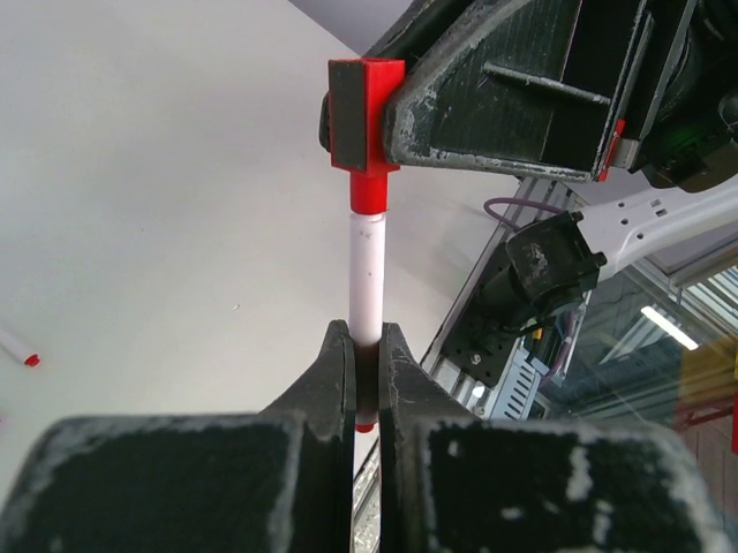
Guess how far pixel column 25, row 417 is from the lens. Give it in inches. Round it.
12 in.

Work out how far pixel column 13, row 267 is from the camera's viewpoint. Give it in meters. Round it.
0.36 m.

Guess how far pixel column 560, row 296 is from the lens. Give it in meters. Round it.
0.43 m.

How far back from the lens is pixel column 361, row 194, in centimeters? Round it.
11 cm.

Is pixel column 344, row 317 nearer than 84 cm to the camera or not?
Yes.

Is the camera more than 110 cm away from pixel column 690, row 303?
No.

